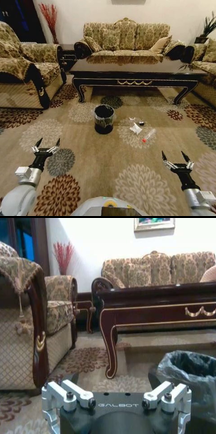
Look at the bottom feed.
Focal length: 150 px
The distance from the camera to the bin at column 195, row 380 is 50cm.
The distance from the table at column 172, row 303 to the bin at column 195, row 380 is 59cm.
In this image, the depth of the table at column 172, row 303 is roughly 101cm.
